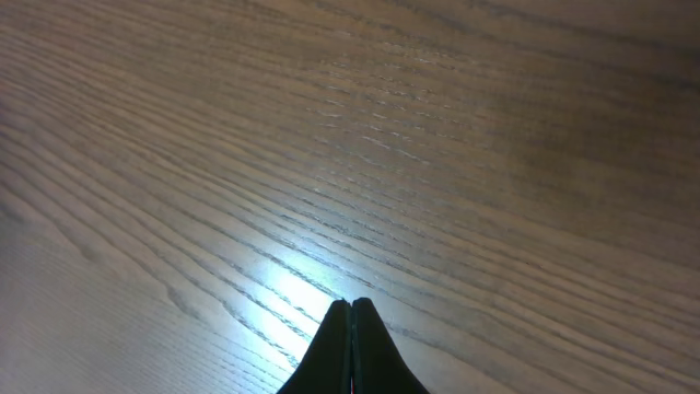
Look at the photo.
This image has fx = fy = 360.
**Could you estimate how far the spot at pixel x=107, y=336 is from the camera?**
25.6 cm

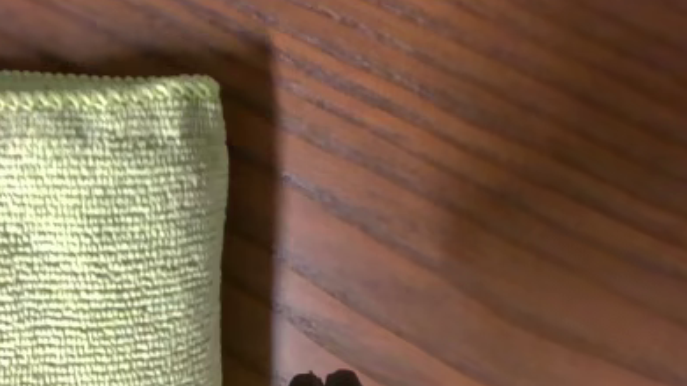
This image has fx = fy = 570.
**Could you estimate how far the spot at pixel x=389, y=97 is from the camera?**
13.5 cm

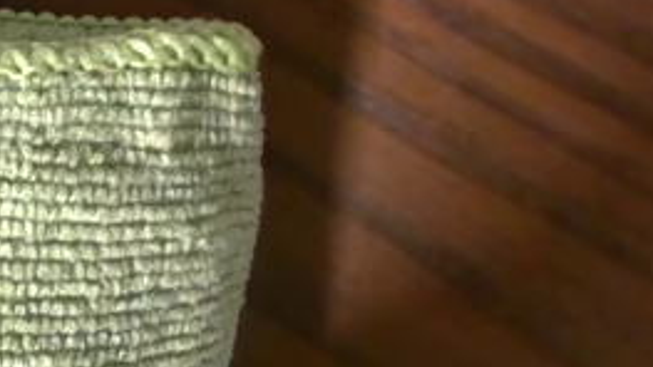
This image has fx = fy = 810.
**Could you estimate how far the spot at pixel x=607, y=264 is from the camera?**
10.6 cm

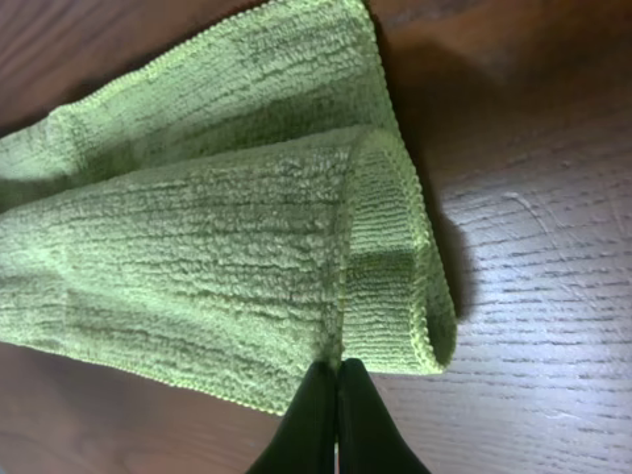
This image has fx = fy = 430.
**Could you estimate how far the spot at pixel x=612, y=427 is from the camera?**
12.5 cm

